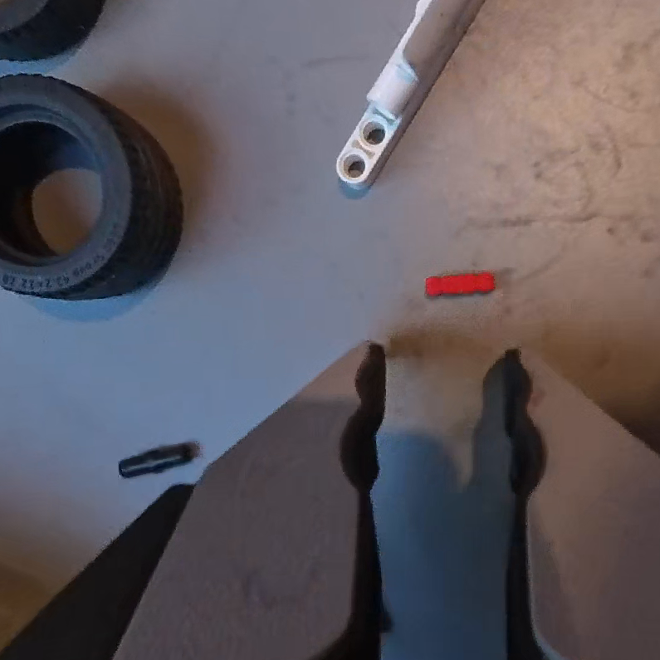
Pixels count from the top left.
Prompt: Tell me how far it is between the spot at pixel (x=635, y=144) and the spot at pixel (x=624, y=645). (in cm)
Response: 11.6

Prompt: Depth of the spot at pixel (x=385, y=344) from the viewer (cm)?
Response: 15.8

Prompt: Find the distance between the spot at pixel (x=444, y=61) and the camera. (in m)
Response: 0.151

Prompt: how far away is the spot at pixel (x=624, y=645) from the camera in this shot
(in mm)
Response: 63

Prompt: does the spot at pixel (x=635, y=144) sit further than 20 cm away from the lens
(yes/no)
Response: No.

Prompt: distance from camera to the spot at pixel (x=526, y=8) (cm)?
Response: 15.0

